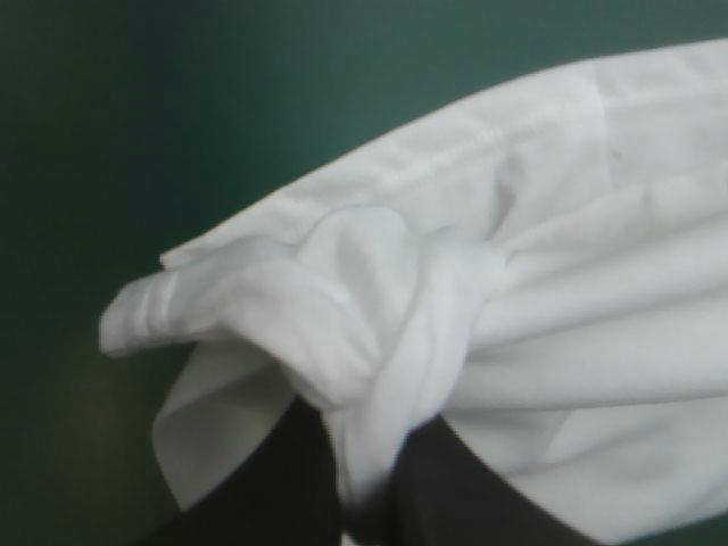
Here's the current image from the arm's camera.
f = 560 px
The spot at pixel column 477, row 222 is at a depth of 19.8 cm.
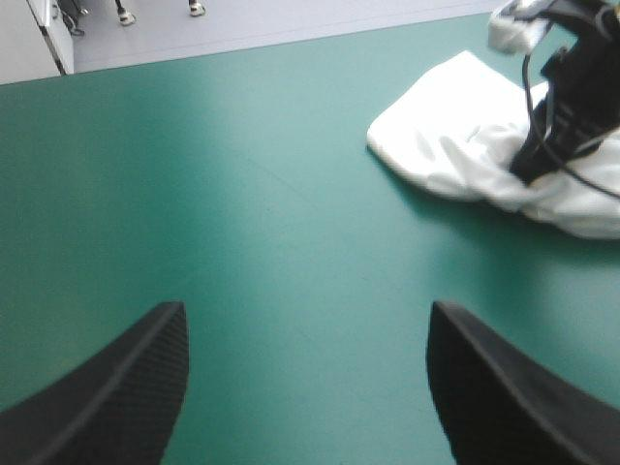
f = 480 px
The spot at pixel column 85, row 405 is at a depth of 7.3 cm.
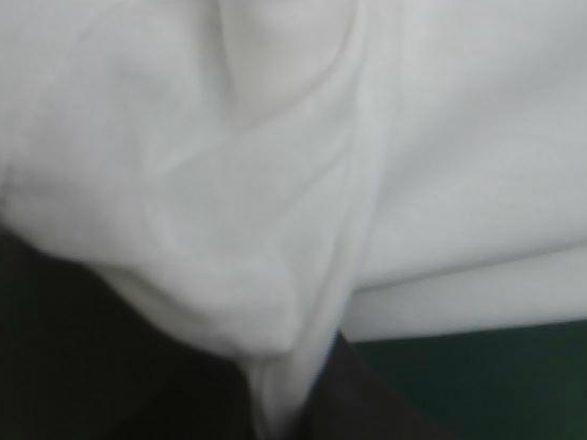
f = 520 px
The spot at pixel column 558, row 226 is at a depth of 12.0 cm.
